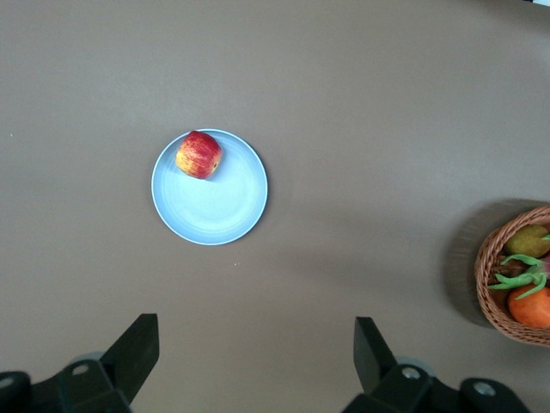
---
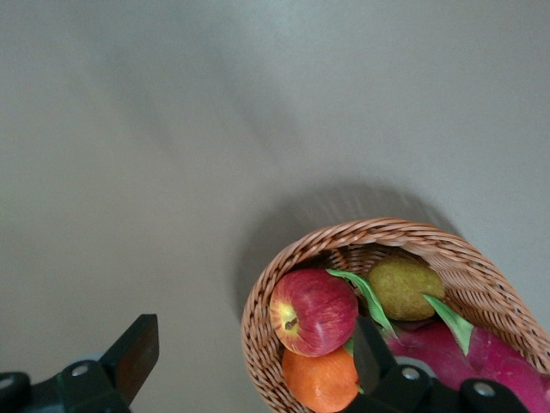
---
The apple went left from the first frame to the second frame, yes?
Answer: no
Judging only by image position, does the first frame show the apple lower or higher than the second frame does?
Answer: higher
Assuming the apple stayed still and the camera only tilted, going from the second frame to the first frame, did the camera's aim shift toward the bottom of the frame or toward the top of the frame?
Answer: toward the bottom of the frame
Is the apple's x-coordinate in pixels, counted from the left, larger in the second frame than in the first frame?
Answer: yes
